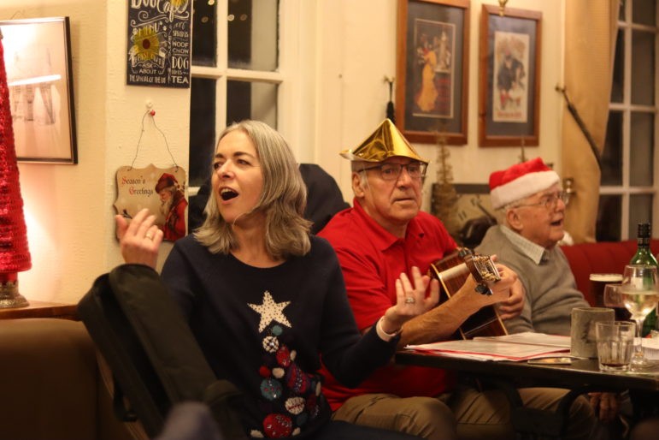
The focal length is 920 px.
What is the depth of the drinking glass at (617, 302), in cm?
297.3
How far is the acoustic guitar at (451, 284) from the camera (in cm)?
308.6
